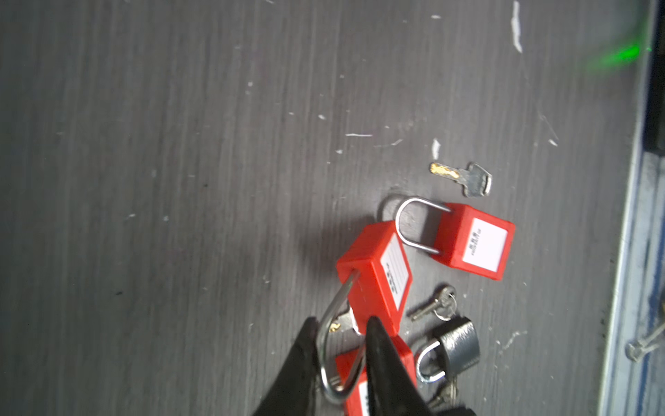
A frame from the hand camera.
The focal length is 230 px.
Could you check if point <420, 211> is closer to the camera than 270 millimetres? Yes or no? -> Yes
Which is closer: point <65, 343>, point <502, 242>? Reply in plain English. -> The nearer to the camera, of point <65, 343> and point <502, 242>, is point <65, 343>.
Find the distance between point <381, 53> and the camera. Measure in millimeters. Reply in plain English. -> The camera sees point <381, 53> at a depth of 147 millimetres.
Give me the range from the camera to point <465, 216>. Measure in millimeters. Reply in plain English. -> As far as I can tell, point <465, 216> is 146 millimetres from the camera.
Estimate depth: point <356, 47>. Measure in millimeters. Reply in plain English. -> Seen from the camera, point <356, 47> lies at a depth of 142 millimetres.
